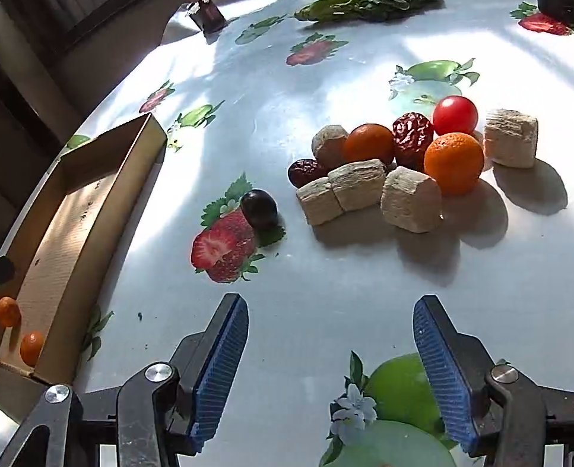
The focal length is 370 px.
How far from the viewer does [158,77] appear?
59.5cm

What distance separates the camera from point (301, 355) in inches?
7.18

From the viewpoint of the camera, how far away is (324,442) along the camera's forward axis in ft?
0.493

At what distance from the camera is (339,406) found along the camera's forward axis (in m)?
0.158

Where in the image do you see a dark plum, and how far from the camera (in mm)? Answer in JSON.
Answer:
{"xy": [259, 208], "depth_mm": 236}

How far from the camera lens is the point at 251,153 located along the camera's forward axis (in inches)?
12.01

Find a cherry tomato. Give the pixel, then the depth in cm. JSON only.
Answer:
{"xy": [454, 116], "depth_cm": 20.3}

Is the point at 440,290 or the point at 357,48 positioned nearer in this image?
the point at 440,290

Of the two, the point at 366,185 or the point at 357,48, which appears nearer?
the point at 366,185

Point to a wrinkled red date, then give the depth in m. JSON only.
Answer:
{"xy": [412, 136], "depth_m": 0.205}

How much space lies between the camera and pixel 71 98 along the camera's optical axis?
70.57 inches

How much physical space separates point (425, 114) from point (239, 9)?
0.581 meters

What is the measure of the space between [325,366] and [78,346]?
8.26 inches

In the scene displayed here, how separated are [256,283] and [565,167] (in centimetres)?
20.4

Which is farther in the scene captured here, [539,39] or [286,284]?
[539,39]

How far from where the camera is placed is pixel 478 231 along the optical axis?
0.177 metres

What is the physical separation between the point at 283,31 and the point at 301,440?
1.645 ft

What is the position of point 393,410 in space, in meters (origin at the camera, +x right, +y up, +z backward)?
(0.046, -0.081, -0.146)

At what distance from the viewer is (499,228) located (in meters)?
0.172

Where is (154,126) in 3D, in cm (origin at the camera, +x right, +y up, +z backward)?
(-15.1, 11.6, -37.9)
